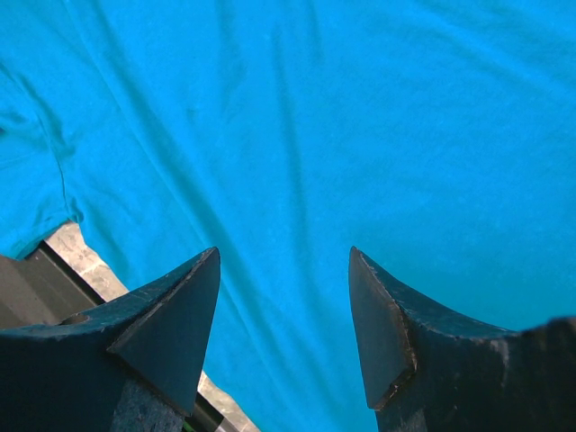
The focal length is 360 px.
Q1. Quick check: the sleeve at [32, 202] or the teal-blue t-shirt at [283, 134], which is closer to the claw? Return JSON.
A1. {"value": "teal-blue t-shirt"}

